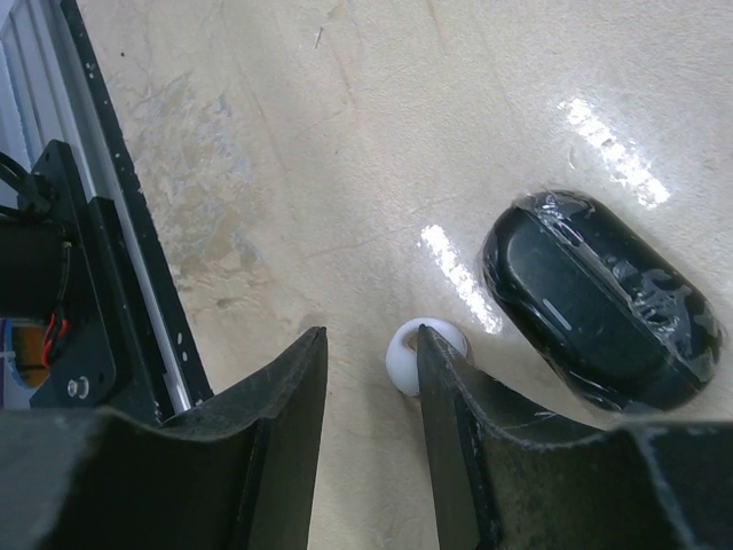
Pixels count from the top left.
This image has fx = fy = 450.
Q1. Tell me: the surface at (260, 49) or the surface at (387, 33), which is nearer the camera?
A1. the surface at (387, 33)

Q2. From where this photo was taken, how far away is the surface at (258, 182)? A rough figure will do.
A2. ~217mm

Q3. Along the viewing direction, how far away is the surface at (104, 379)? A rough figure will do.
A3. ~254mm

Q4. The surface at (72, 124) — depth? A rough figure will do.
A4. ~330mm

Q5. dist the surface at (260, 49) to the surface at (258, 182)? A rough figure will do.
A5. ~70mm

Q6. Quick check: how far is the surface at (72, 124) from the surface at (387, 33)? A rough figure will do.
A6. ~272mm

